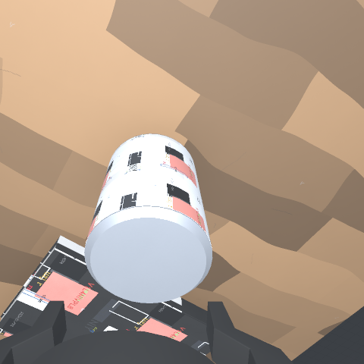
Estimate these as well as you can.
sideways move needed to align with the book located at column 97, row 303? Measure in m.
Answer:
0.053 m to the left
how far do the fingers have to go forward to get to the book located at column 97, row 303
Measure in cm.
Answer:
15.9 cm
